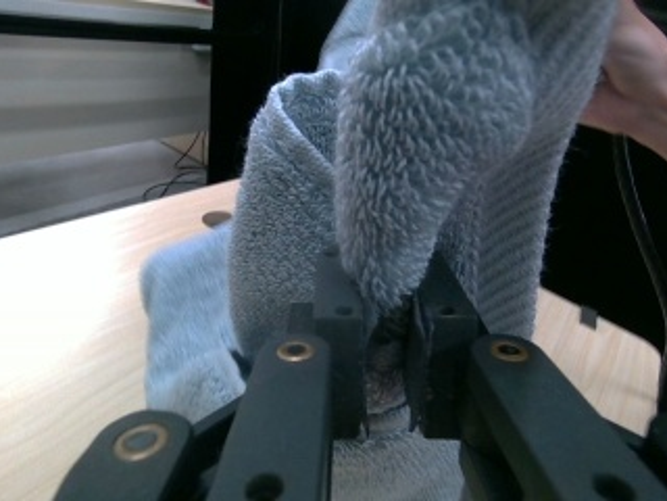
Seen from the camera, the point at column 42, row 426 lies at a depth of 304 mm.
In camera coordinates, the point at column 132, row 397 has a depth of 339 mm.
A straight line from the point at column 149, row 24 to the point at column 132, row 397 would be 1087 mm long.
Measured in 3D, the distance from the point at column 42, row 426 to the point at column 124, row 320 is 114 mm.
